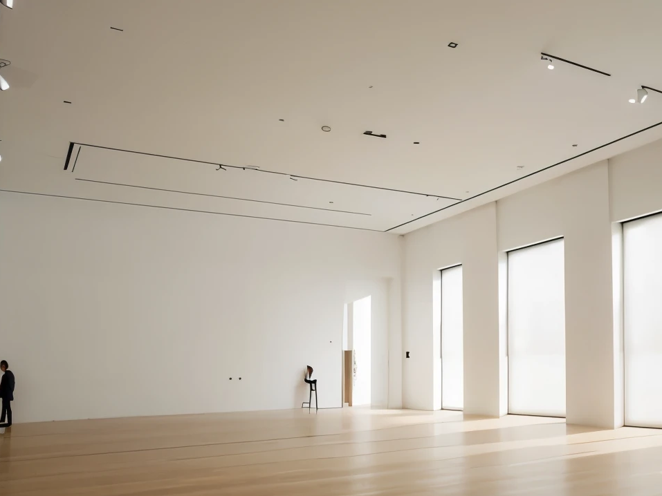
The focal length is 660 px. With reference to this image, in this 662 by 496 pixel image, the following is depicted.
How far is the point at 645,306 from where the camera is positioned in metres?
10.5

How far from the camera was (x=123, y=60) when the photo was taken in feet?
24.4

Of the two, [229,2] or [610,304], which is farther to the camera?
[610,304]

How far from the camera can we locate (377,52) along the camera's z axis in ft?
23.3

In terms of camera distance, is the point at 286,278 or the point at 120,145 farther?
the point at 286,278

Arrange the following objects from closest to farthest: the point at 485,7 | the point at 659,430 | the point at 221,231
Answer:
the point at 485,7, the point at 659,430, the point at 221,231

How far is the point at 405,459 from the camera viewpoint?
7452mm

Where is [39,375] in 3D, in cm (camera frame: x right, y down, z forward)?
(-586, 258, 1377)

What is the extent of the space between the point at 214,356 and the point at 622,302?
896 cm

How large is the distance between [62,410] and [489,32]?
11.5 meters

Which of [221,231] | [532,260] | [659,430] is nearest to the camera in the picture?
[659,430]

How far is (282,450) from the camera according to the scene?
8534 millimetres

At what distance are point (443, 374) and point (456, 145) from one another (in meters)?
7.47

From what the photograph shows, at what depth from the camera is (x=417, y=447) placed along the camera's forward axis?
8.57 m

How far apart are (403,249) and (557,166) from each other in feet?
22.9

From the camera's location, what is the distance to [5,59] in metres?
7.45

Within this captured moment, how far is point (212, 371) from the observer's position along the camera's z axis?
50.1 ft

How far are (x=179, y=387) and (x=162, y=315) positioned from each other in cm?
164

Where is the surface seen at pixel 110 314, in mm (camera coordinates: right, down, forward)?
(-4734, 1438, 14568)

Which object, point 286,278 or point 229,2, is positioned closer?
point 229,2

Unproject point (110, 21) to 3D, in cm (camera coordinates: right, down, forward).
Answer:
(-215, -222, 658)

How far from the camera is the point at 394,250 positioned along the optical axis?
17.7 metres

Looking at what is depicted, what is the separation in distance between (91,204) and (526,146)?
30.9 feet
